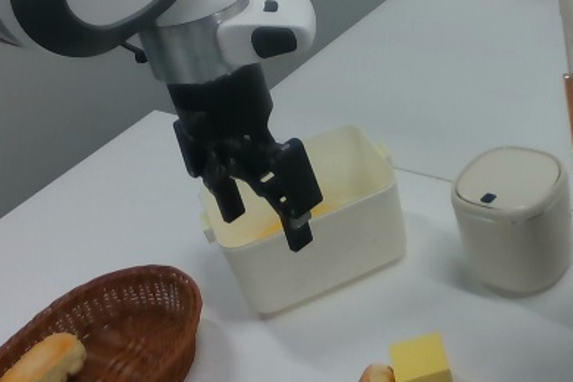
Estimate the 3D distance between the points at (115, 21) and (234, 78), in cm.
12.7
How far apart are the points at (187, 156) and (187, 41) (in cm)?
16.8
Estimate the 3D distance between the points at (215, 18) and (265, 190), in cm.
14.9
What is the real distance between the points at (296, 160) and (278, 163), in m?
0.02
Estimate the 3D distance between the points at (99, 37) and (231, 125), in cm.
14.1
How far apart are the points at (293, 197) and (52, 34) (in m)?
0.22
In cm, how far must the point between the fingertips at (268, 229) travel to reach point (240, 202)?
4.6
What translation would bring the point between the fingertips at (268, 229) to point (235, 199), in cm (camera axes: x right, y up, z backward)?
-3.2, 2.6, -2.3
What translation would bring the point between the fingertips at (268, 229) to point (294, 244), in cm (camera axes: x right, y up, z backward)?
2.7, -0.9, 4.2
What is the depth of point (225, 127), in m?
0.68
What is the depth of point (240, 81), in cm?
67.5
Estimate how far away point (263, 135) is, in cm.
70.4
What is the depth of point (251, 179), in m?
0.71
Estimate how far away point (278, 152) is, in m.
0.68
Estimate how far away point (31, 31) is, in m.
0.56
